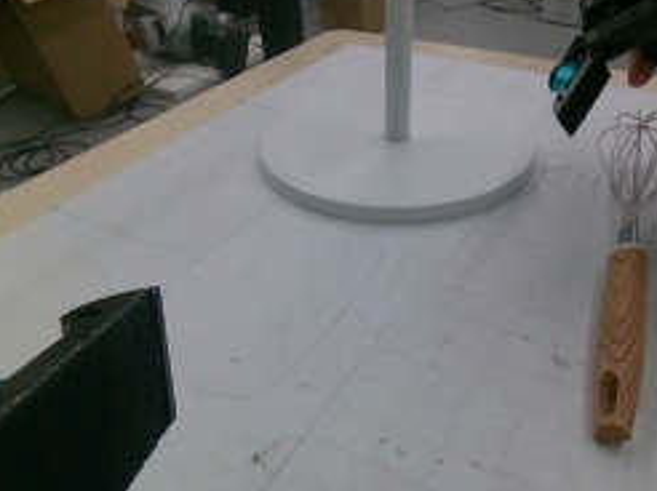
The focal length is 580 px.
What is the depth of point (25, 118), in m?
2.025
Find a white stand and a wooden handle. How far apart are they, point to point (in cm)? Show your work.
White stand: pixel (391, 172), depth ~ 40.6 cm
Wooden handle: pixel (620, 361), depth ~ 25.7 cm
Gap across the image ~ 15.1 cm
Depth gap = 40.6 - 25.7 = 14.9 cm
Total distance = sqrt(gap across the image**2 + depth gap**2) = sqrt(15.1**2 + 14.9**2) = 21.2 cm
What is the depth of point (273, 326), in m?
0.300
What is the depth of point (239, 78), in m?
0.587
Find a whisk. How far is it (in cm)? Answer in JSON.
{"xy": [647, 164], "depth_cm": 43.9}
